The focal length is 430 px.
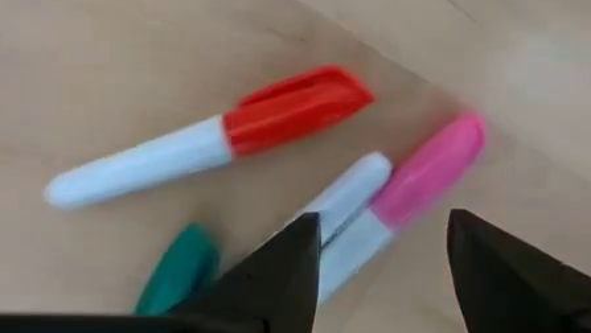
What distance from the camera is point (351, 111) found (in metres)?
0.106

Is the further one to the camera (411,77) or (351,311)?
(351,311)

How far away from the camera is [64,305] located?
137mm

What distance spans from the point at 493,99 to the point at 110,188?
0.105 m

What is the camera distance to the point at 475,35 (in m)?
0.107

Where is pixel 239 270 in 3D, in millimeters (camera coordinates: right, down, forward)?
(-9, 17, 74)

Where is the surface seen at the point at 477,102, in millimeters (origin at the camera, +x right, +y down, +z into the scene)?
(50, -18, 112)

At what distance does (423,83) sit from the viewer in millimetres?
112

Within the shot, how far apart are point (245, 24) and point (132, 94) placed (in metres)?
0.035

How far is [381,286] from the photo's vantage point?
13.1cm

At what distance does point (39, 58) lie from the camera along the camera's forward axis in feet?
0.377

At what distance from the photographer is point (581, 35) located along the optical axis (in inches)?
4.15

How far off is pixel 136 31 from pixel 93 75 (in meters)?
0.017

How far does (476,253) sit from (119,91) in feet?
0.315

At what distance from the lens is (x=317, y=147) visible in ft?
0.389

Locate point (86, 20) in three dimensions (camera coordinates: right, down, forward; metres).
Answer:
(-0.052, -0.037, 0.111)

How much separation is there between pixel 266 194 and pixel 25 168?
0.066 m

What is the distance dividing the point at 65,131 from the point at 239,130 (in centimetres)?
5.0

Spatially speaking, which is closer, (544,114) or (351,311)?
(544,114)

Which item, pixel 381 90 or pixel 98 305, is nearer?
pixel 381 90

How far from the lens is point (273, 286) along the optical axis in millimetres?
68
